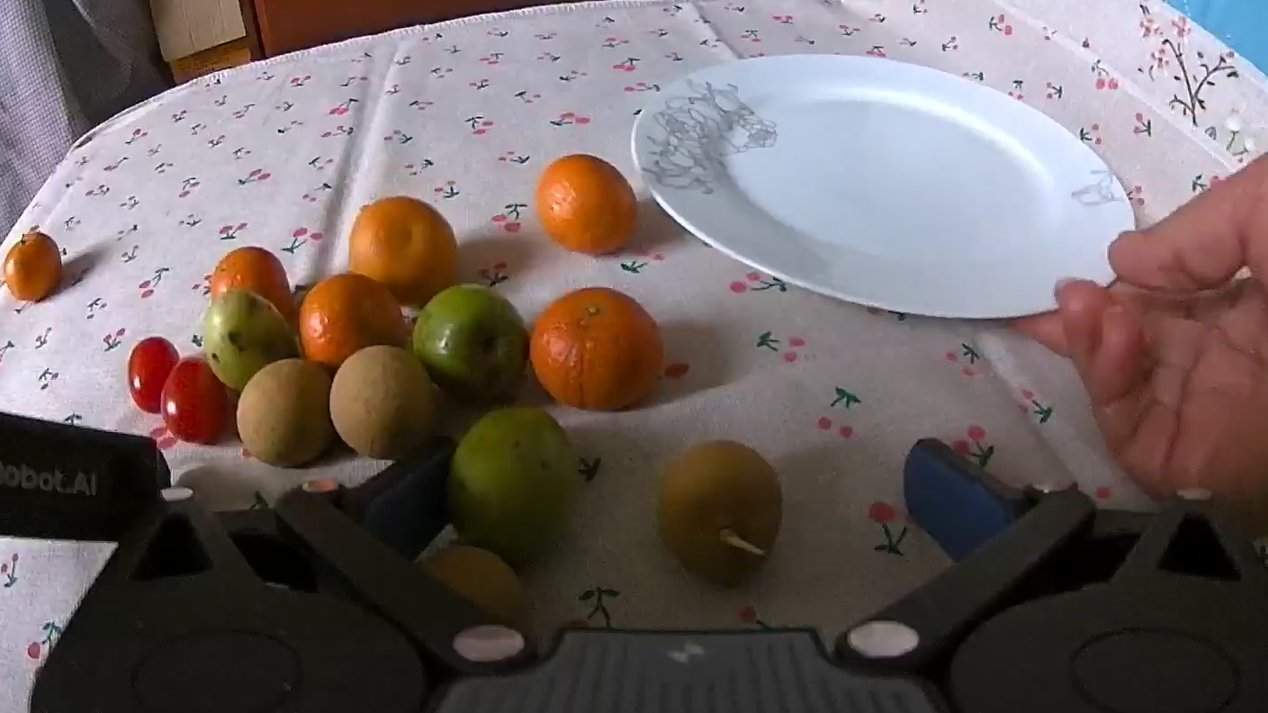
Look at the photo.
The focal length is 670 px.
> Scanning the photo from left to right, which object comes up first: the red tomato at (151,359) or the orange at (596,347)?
the red tomato
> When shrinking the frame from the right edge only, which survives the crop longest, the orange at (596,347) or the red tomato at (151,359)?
the red tomato
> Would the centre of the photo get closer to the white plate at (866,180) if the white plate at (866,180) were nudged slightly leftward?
yes
